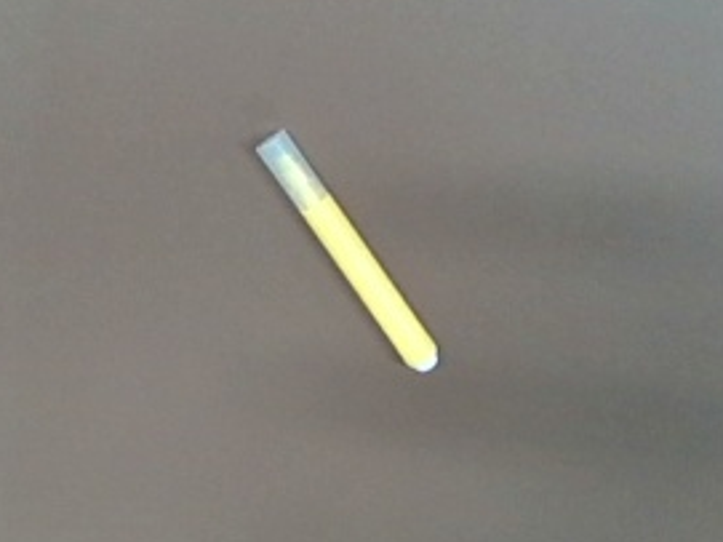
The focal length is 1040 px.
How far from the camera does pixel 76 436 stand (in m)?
0.493

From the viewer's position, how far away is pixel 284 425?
0.506 meters

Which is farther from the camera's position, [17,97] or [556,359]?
[556,359]

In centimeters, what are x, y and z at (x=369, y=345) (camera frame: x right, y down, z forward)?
(0.3, 3.6, 49.8)

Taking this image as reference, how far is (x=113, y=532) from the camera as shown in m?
0.512

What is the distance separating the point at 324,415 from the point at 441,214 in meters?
0.113

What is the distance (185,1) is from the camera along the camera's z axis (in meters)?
0.438

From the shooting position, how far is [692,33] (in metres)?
0.473

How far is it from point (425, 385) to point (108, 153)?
0.188m

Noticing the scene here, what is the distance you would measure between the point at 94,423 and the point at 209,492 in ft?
0.222

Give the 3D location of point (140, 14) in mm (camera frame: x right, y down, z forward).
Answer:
(-96, -111, 437)

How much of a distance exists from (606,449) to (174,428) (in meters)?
0.215

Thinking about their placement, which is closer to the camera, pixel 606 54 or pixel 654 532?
pixel 606 54

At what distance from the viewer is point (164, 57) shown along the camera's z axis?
44.4 centimetres

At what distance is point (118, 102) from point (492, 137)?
168 mm

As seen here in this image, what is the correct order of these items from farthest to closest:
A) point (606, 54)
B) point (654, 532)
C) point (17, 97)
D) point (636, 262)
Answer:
point (654, 532) → point (636, 262) → point (606, 54) → point (17, 97)

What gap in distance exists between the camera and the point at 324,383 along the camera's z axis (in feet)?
1.645

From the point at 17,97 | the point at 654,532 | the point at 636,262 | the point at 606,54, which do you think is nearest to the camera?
the point at 17,97

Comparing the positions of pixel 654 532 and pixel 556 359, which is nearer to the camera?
pixel 556 359

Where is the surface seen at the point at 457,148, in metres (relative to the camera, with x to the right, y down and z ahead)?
(0.042, -0.055, 0.474)

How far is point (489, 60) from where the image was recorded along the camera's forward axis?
1.523ft

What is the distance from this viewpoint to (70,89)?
44.3 cm

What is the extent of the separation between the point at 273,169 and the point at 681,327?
0.693 ft
